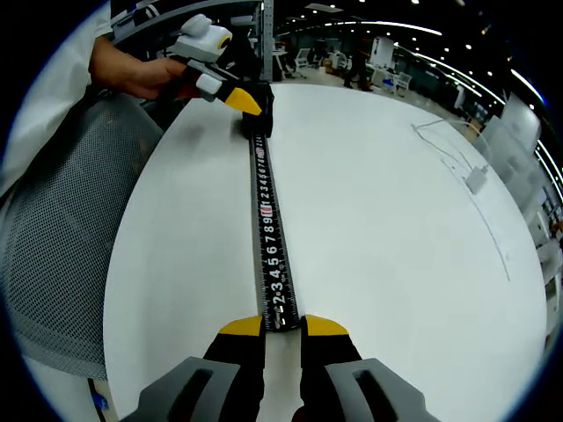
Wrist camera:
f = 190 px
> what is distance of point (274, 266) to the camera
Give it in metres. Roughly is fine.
0.14 metres
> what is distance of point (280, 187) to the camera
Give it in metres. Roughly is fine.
0.20 metres
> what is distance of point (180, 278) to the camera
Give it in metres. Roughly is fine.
0.14 metres
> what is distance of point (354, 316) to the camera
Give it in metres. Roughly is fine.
0.13 metres
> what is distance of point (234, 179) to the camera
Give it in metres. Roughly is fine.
0.20 metres
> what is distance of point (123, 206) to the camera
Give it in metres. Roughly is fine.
0.21 metres
